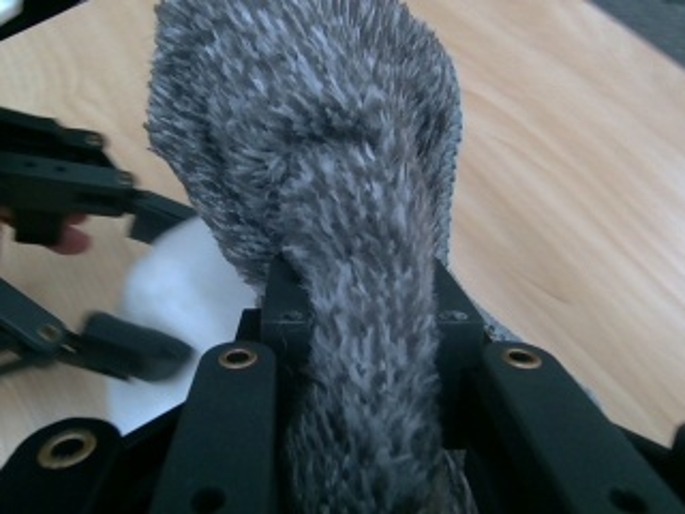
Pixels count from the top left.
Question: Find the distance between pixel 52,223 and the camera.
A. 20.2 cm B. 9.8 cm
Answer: A

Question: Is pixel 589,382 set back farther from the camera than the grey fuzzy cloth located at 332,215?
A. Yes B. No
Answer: A

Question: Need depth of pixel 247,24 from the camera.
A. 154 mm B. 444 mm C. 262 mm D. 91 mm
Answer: D

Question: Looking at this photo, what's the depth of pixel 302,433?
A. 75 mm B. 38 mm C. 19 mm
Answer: A

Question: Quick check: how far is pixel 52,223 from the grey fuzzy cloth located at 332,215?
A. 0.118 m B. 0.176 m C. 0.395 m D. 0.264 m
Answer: B

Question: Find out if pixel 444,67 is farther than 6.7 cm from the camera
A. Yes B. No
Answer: A

